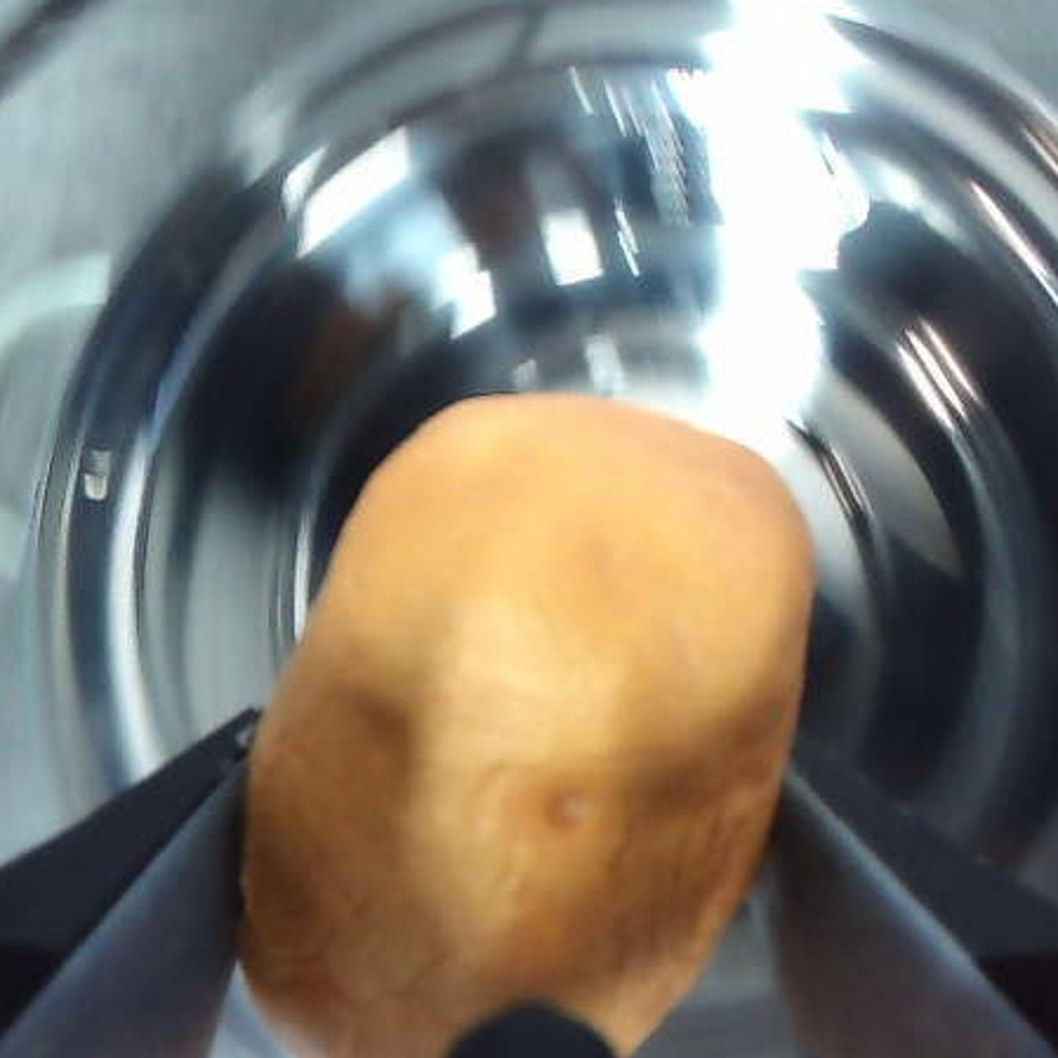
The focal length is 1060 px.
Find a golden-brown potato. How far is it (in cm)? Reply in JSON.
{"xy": [529, 722], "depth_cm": 8.3}
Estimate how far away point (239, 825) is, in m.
0.10
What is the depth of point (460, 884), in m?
0.08
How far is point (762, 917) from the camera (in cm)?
10.3
